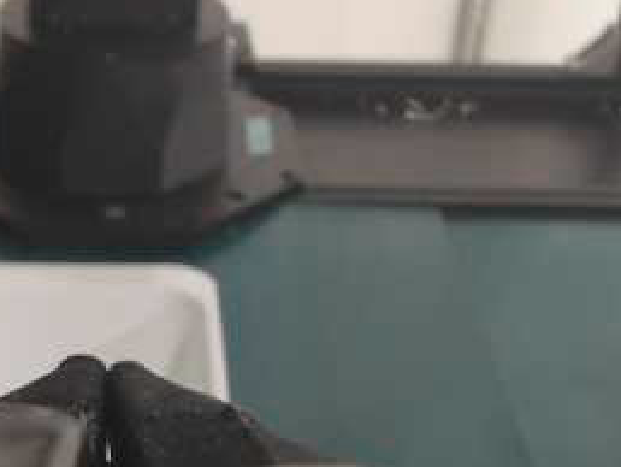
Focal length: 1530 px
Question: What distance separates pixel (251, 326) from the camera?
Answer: ~0.735 m

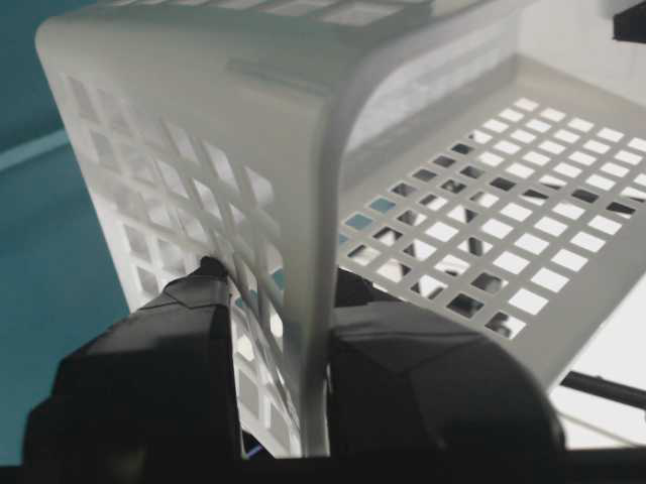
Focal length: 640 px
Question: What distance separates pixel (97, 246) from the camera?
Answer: ~0.631 m

